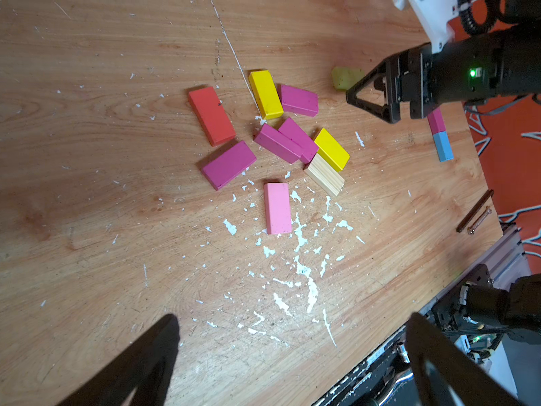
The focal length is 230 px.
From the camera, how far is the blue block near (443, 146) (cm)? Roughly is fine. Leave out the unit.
43
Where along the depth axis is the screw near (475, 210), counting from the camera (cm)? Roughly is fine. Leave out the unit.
46
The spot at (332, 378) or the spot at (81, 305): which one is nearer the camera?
spot at (81, 305)
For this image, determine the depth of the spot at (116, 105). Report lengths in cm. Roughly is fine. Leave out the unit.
25
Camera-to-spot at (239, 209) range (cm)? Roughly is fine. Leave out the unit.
28
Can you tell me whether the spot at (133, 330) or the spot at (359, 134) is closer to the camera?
spot at (133, 330)
